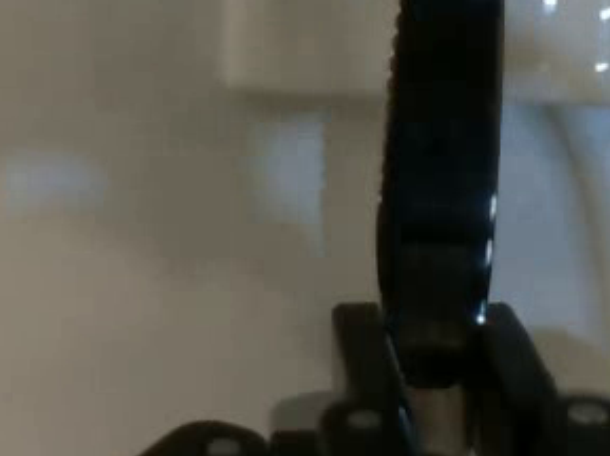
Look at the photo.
[request] distance from camera to the spot at pixel (288,362) (centimeters)? A rough figure will do. Just the number.
[reply] 22
[request] How much distance separates the camera from the spot at pixel (338,30) (centimeters)? A rough figure will do. Just the number.
[reply] 19
[request] What's the depth to the spot at pixel (399,343) (centimeters)? A rough figure will do. Just the number.
[reply] 17
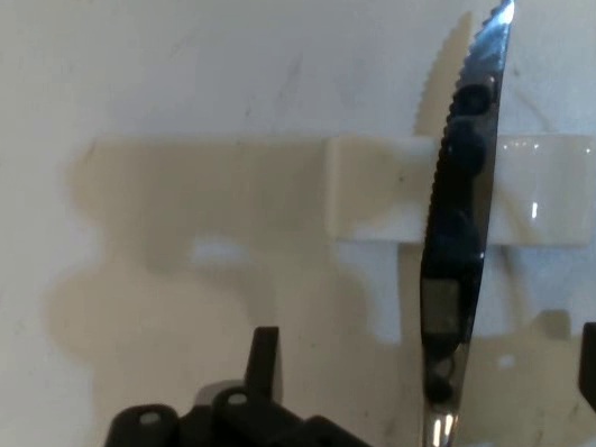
[request] distance from camera to the spot at pixel (384,271) (centimeters)? A rough figure will do. Just the number.
[reply] 21
[request] How much distance separates the camera from the spot at pixel (37,162) (centimeters)? A rough figure will do. Just the number.
[reply] 22
[request] What's the depth to the spot at pixel (303,94) (centimeters)? A rough figure will do. Just the number.
[reply] 21
